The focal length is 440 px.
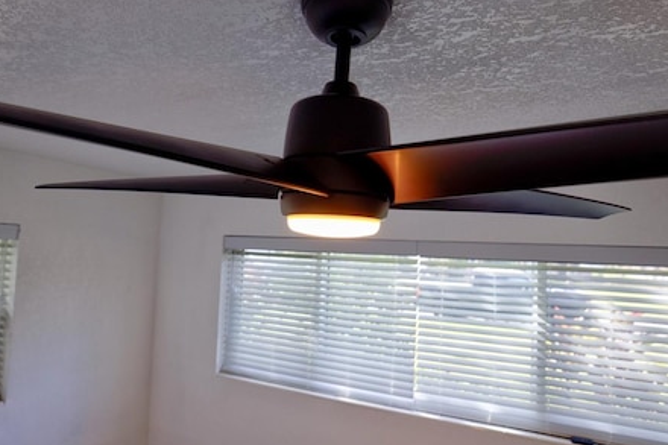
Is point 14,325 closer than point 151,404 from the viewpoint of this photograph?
Yes

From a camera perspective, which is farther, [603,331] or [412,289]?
[412,289]

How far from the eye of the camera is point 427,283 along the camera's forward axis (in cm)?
225

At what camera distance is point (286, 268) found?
2.60m

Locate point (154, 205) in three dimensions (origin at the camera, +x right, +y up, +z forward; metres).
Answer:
(-1.18, 0.11, 2.90)

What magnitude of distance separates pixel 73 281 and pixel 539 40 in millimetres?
2489

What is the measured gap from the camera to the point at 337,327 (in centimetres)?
245

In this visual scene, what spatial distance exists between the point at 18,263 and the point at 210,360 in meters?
1.16

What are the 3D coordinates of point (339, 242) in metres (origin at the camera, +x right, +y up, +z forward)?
(0.03, -0.11, 2.41)

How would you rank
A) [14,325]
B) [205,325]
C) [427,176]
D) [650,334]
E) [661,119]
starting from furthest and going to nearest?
[205,325], [14,325], [650,334], [427,176], [661,119]

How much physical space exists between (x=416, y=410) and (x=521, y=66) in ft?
5.82

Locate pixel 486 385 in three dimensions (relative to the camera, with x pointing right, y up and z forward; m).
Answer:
(0.72, -0.76, 2.10)

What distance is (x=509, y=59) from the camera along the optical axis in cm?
99

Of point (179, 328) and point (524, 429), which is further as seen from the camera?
point (179, 328)

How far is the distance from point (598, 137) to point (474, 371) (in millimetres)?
1924

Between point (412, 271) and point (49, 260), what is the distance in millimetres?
1882

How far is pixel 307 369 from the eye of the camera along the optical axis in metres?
2.50

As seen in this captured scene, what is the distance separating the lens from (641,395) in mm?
1852

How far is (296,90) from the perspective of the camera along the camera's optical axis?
119 centimetres

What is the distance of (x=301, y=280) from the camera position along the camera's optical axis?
255cm

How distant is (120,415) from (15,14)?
254cm

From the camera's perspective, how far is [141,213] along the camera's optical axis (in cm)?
281

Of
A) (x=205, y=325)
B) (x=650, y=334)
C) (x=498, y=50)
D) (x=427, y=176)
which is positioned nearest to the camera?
(x=427, y=176)
